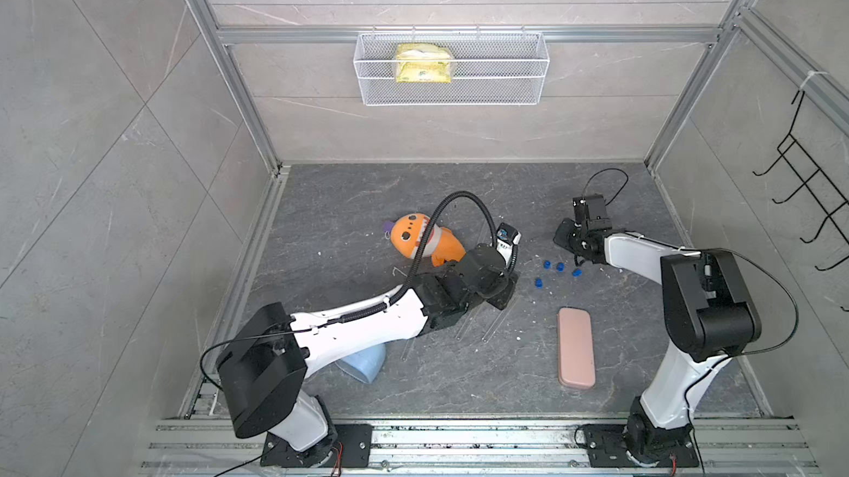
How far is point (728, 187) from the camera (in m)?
0.965
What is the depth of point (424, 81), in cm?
88.2
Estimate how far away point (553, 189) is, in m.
1.173
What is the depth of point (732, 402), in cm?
80.7
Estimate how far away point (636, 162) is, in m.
1.253
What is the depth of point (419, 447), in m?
0.764
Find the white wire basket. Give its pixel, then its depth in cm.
(391, 68), 88.7 cm
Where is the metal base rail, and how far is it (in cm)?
(445, 462), 74.7 cm
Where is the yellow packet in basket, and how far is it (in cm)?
(430, 68), 87.7 cm
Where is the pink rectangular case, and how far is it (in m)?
(576, 353), 0.840 m
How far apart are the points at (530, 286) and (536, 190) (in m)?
0.318
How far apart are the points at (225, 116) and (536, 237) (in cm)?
86.4
